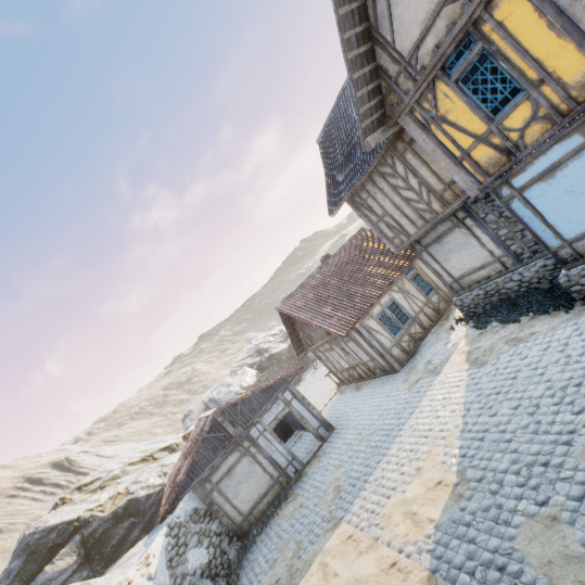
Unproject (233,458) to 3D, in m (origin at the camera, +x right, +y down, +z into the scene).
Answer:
(-2.41, 6.89, 14.06)

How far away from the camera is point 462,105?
848cm

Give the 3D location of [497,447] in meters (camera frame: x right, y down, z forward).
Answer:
(4.44, 3.37, 7.29)

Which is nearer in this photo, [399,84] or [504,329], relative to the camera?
[399,84]

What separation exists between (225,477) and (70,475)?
147 ft

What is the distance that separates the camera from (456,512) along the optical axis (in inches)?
264

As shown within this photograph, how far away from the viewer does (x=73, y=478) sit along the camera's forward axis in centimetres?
4504

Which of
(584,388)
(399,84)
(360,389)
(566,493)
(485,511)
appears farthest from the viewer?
(360,389)

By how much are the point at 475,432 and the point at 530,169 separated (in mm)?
6377

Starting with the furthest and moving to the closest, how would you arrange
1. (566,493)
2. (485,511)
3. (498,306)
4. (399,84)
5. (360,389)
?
(360,389) > (498,306) > (399,84) > (485,511) > (566,493)

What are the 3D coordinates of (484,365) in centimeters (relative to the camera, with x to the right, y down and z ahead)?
(584, 224, 1036)

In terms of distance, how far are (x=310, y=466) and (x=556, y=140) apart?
13.6 metres

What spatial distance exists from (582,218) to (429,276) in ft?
31.5

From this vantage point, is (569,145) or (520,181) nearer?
(569,145)

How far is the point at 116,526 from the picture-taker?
21.0 meters

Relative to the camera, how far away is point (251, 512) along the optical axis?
13.5m

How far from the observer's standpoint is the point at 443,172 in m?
10.7

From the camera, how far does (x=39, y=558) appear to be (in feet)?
64.6

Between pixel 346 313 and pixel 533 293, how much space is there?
7249 mm

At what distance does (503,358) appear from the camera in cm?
988

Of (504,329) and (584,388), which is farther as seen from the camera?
(504,329)

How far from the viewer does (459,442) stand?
8.37 m

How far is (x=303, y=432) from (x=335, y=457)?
614 centimetres
